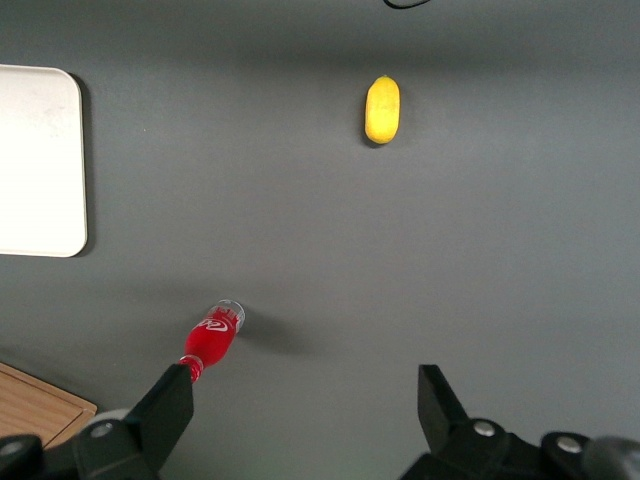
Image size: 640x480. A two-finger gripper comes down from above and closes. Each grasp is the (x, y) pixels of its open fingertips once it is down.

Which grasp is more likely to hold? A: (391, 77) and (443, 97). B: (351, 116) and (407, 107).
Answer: B

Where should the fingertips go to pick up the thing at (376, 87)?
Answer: [[357, 111], [402, 112]]

